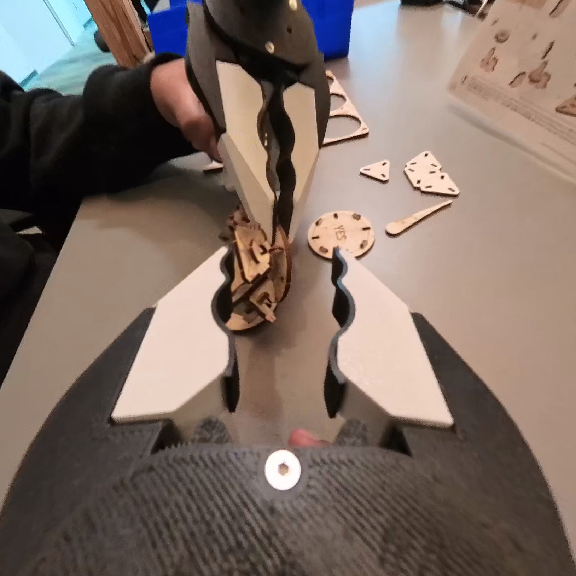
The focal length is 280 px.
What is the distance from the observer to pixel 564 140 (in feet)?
0.734

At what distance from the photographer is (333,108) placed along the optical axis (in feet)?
1.131

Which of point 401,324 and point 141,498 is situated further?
point 401,324

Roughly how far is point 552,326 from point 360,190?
166mm

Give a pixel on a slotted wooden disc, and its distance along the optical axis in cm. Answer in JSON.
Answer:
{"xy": [340, 234], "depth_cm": 22.7}

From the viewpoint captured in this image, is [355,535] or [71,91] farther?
[71,91]

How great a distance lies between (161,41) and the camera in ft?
1.216

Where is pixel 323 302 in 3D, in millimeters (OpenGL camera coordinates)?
(25, -9, -199)

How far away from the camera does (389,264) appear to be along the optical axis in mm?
208

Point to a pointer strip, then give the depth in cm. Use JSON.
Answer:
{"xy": [419, 216], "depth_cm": 22.3}

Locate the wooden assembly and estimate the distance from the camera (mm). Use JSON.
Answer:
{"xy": [257, 275], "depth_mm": 143}

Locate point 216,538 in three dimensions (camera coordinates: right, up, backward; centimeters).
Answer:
(-1.1, -3.7, -4.4)

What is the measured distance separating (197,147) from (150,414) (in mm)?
203

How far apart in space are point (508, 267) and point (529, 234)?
1.41 inches

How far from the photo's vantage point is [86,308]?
9.03 inches

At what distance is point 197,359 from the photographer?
7.5cm

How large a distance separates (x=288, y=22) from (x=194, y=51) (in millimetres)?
68

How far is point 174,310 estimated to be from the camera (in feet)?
0.299

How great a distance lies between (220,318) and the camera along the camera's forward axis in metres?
0.095
